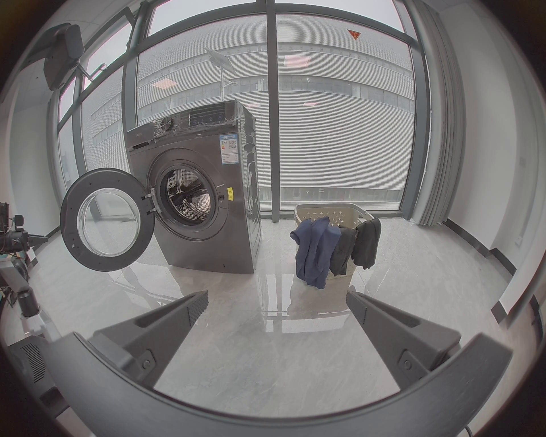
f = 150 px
measured distance the surface at x=272, y=98 to the surface at x=381, y=172 = 1.224 m
depth offset the surface at x=381, y=172 relative to the surface at x=286, y=331 = 0.736 m
depth reading for the surface at x=363, y=151 = 1.179 m
d_depth(the surface at x=272, y=98, the surface at x=157, y=278) = 0.163 m
